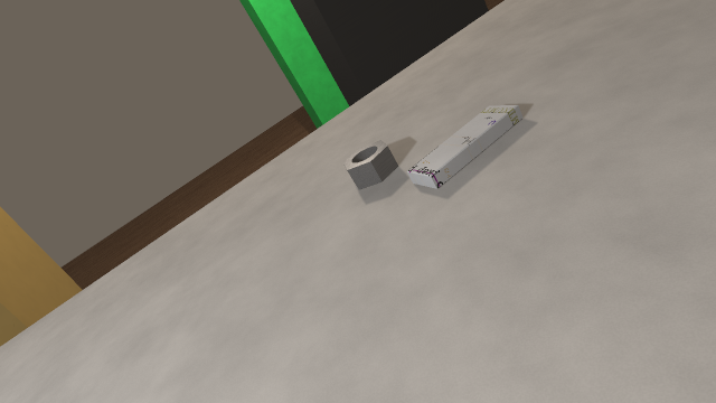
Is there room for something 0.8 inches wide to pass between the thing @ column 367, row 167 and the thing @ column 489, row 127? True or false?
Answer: True.
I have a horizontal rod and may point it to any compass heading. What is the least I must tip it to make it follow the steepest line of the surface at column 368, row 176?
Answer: 90°.
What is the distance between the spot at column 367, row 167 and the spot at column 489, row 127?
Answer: 3.9 inches.
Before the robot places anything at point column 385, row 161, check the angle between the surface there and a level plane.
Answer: 90°.
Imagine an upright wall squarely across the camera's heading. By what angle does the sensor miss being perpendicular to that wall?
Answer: 67°.
